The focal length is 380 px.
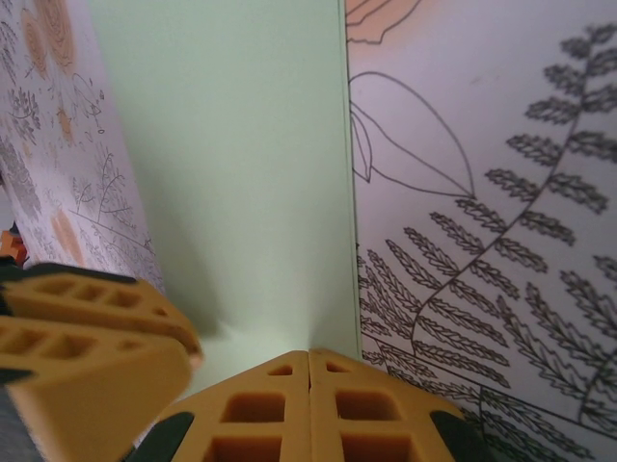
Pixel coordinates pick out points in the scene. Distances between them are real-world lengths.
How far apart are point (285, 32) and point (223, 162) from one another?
37mm

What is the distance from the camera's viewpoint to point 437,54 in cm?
4.9

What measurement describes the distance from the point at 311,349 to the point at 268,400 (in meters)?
0.02

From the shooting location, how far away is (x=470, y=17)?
0.146 feet

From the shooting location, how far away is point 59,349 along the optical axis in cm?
10.0

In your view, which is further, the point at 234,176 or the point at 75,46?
the point at 75,46

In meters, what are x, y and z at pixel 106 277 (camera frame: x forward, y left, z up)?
(0.138, 0.074, -0.017)

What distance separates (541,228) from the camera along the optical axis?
0.05 m

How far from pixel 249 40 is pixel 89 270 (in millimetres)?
112

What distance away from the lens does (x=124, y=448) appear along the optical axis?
0.325 feet

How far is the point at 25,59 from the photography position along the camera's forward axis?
0.20m

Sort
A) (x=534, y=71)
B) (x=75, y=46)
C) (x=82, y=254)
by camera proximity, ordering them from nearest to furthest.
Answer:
(x=534, y=71) → (x=75, y=46) → (x=82, y=254)

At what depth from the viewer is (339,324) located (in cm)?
8.1

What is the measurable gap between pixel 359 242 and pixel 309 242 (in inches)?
0.52

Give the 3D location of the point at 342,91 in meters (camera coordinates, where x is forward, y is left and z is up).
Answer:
(0.061, -0.005, 0.022)

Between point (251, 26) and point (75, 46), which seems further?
point (75, 46)

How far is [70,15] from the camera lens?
13.2cm

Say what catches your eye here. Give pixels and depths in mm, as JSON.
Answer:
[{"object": "sheet", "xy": [241, 144], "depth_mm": 85}]
